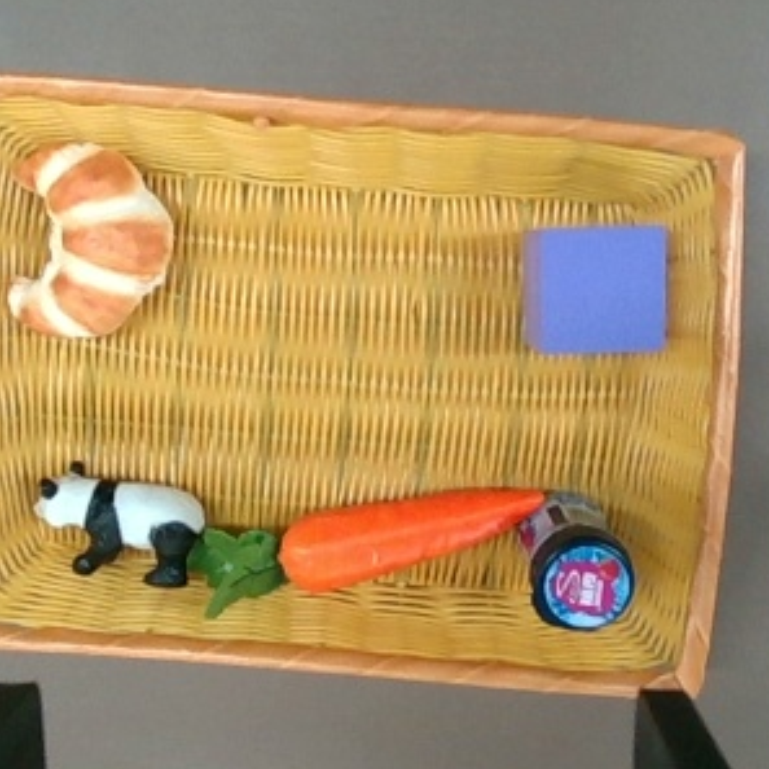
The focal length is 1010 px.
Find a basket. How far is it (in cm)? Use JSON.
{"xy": [327, 356], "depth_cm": 54.7}
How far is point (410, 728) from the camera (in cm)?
57.5
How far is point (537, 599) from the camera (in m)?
0.478
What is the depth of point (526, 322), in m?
0.519
